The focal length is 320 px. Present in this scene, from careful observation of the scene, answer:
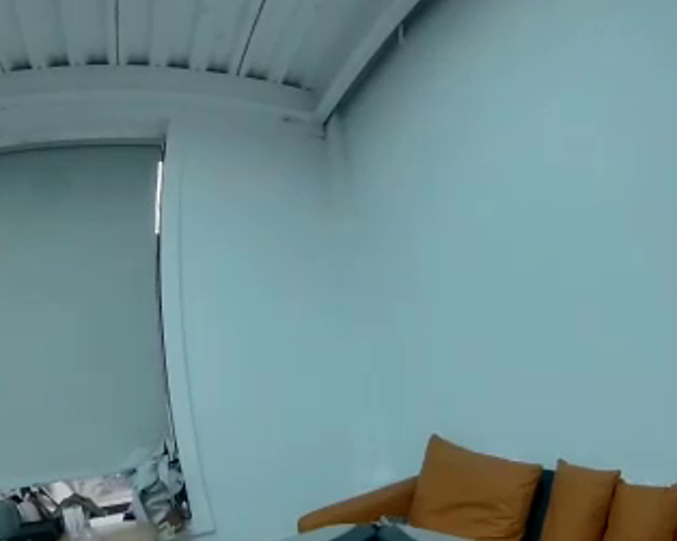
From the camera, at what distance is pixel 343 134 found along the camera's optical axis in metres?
2.15

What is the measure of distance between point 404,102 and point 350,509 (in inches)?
72.60

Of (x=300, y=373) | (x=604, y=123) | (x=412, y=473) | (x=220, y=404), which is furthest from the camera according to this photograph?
(x=300, y=373)

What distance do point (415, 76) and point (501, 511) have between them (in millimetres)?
1848

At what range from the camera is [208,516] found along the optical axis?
51.33 inches

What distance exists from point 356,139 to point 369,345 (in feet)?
4.03

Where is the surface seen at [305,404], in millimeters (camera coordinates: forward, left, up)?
(1691, 199, -725)

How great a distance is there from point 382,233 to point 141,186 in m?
1.43

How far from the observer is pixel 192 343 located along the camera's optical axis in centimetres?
157.8

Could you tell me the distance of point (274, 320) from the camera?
5.813 feet

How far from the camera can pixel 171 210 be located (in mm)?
1735

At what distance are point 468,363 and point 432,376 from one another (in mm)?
208

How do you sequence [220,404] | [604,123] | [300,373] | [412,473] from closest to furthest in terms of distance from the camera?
[604,123] < [412,473] < [220,404] < [300,373]

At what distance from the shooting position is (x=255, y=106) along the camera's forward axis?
2017mm

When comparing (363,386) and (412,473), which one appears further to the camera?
(363,386)

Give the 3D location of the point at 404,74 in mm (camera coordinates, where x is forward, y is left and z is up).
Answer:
(1611, -303, 1012)

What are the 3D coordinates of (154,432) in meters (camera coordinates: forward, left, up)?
(1.474, 1.004, -0.786)

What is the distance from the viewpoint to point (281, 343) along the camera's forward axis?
1.75 meters

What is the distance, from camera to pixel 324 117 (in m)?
2.19

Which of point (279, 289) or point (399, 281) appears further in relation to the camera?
point (279, 289)

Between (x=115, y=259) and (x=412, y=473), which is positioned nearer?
(x=412, y=473)

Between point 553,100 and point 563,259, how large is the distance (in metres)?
0.52

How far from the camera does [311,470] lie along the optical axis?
5.179ft
